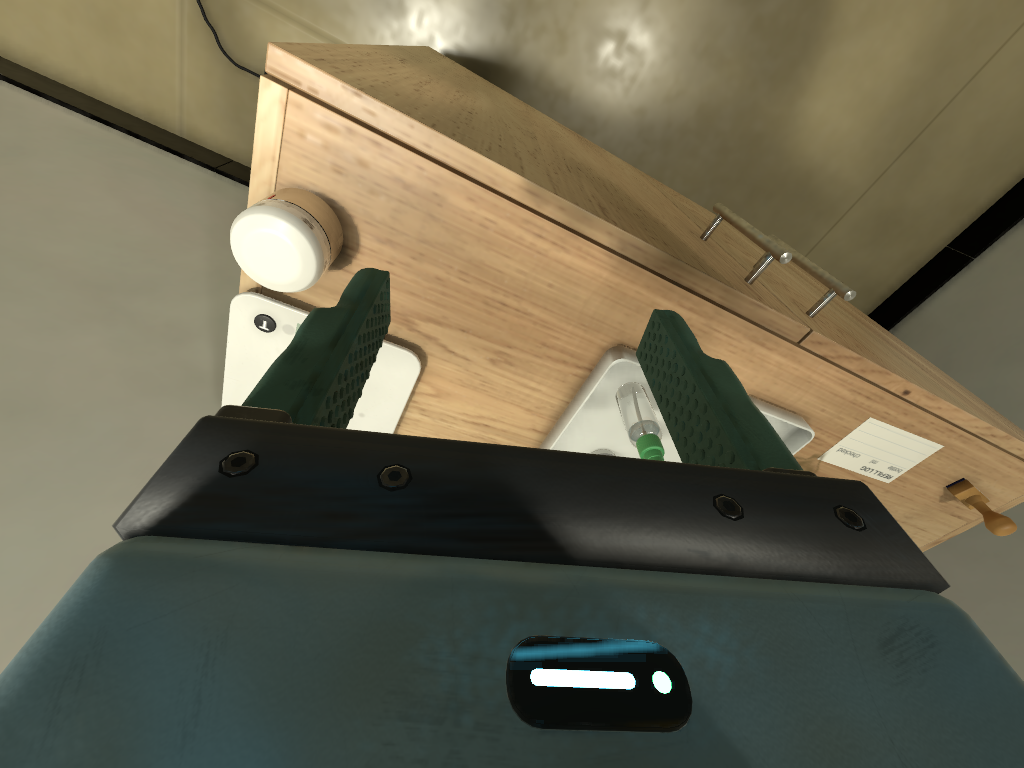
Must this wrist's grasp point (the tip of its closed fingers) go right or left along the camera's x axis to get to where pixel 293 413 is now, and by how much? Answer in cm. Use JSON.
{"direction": "left", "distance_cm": 4.6}

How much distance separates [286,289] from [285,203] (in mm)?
59

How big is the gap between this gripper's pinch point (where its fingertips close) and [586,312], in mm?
254

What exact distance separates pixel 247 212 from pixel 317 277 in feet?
0.19

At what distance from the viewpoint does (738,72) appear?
3.111ft

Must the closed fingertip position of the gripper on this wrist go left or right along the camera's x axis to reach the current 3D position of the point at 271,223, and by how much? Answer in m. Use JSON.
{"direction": "left", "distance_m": 0.162}

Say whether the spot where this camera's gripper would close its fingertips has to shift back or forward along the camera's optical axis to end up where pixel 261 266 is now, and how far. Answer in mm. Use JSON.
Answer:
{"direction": "forward", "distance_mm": 145}

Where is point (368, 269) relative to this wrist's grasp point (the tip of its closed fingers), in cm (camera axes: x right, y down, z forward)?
(-4.9, -1.2, -1.5)

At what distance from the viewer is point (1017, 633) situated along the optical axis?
85.7cm

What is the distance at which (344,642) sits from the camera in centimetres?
4.2

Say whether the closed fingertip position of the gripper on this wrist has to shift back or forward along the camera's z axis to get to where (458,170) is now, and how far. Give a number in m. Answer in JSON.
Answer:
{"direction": "forward", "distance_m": 0.168}

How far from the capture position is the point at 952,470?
54.4 cm

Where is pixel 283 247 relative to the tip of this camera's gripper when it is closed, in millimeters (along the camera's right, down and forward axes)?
(-159, -68, 137)

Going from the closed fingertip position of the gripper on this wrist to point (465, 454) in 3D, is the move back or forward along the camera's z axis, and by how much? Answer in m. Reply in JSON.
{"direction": "back", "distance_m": 0.086}

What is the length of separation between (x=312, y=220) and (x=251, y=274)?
0.06 meters

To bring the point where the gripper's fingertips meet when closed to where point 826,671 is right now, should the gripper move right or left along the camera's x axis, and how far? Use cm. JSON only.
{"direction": "right", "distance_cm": 3.2}

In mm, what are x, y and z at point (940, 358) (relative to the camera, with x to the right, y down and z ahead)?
(1149, -68, 1135)

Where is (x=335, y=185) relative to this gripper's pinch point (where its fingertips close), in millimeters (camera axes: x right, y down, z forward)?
(-137, -126, 171)

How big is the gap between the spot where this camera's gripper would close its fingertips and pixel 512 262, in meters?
0.23

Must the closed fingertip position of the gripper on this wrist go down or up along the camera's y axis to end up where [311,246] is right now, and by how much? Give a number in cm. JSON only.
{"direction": "up", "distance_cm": 7.0}
